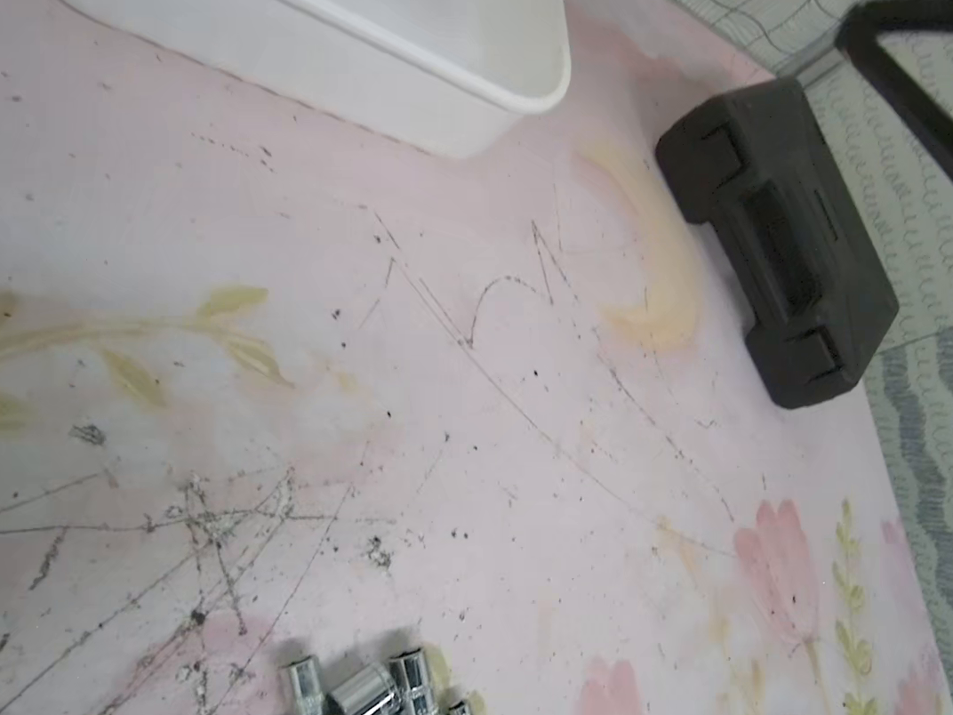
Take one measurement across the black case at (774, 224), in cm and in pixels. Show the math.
Actual span ≈ 21.9 cm
Opposite edges: (717, 97), (849, 389)
Span in the image = √((849 − 717)² + (389 − 97)²) = 320 px
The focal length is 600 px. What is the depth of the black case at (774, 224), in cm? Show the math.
Depth = focal length × actual span / span in the image = 600 × 21.9 / 320 = 41.1 cm
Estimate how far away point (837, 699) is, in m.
0.435
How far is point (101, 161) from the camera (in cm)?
21.6
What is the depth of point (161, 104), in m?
0.233
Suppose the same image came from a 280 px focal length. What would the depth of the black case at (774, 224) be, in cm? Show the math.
Depth = focal length × actual span / span in the image = 280 × 21.9 / 320 = 19.2 cm
